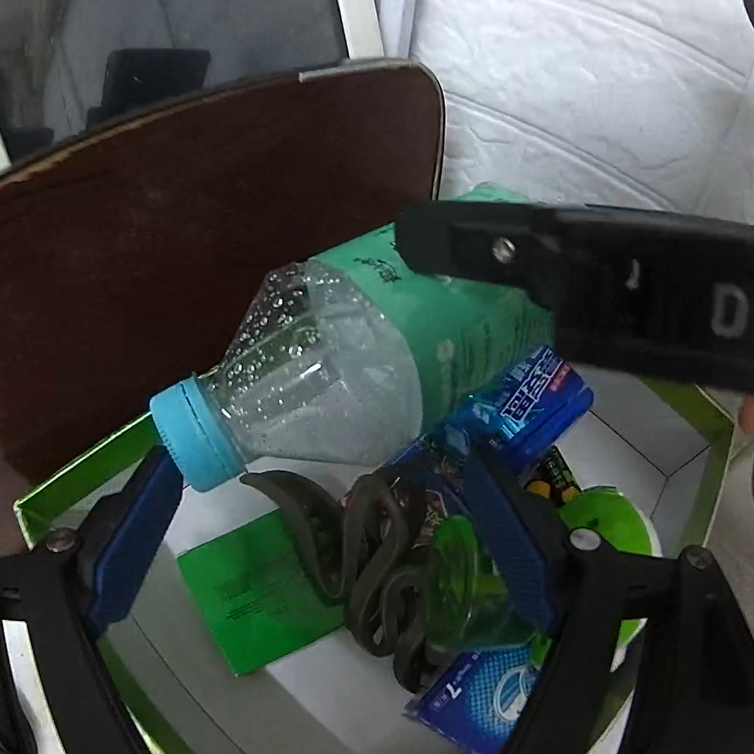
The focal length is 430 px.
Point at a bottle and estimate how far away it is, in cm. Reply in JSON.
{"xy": [352, 351], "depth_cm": 10.7}
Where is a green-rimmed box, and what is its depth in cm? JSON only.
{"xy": [348, 702], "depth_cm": 13.8}
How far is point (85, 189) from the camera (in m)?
0.103
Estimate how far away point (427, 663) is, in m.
0.131
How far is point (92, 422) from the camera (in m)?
0.150
